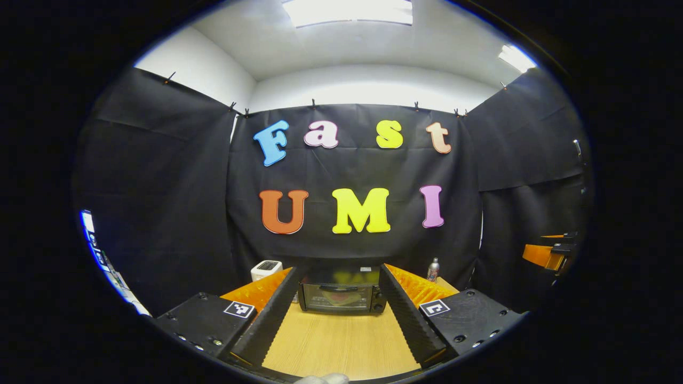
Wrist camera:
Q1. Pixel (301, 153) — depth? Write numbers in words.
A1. One hundred centimetres.

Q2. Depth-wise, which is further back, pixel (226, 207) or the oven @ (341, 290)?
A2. Pixel (226, 207).

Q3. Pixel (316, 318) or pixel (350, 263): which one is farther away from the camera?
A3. Pixel (350, 263).

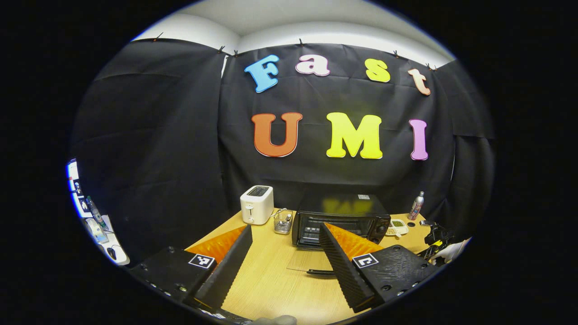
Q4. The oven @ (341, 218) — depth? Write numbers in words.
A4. Thirty-nine centimetres.

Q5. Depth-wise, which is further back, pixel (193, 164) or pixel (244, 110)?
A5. Pixel (244, 110).

